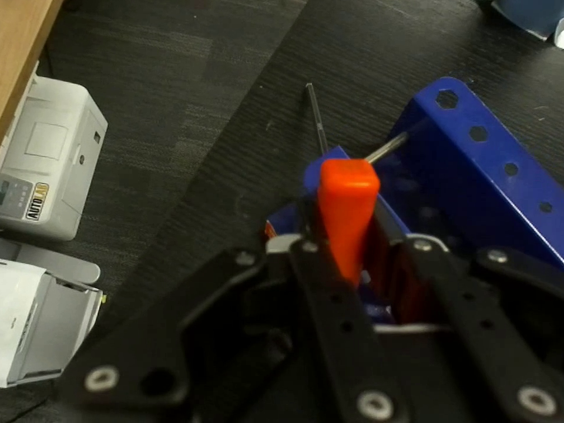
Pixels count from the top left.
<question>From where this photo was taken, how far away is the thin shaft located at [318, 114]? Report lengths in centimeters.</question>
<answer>28.7 centimeters</answer>
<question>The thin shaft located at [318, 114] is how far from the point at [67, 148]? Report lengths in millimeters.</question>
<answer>1055 millimeters</answer>
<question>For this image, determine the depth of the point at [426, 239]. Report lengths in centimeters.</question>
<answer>13.4 centimeters</answer>
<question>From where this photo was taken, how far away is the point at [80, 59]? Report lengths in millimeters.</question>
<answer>1453 millimeters</answer>
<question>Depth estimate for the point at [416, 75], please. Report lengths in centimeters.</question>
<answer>30.2 centimeters</answer>
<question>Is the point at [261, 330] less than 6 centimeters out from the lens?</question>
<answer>no</answer>
